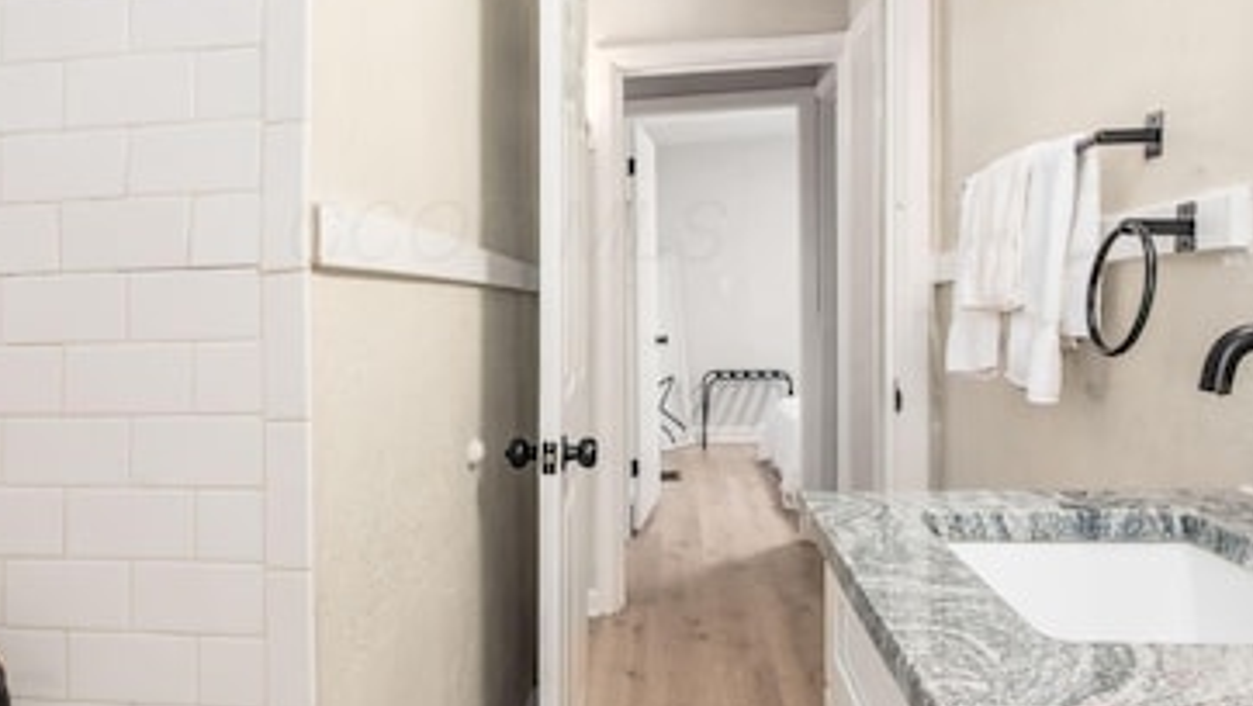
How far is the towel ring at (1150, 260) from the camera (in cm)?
125.1
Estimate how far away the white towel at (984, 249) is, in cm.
166.5
